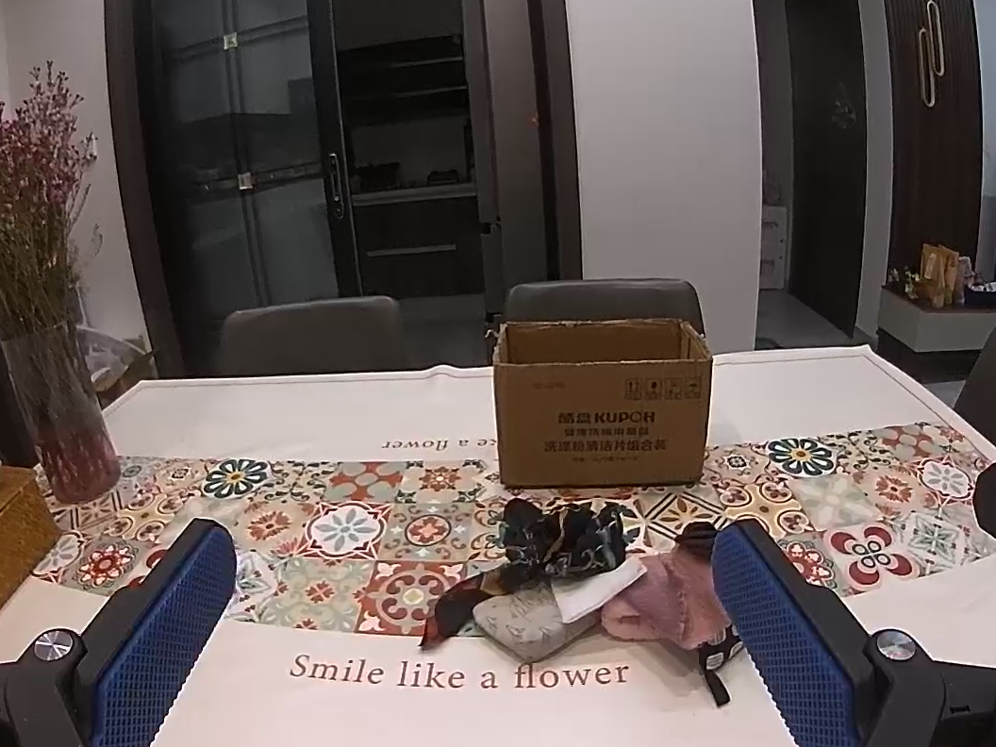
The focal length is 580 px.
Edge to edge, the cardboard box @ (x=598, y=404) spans 22.9 cm.
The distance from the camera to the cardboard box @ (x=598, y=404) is 59.4 cm.
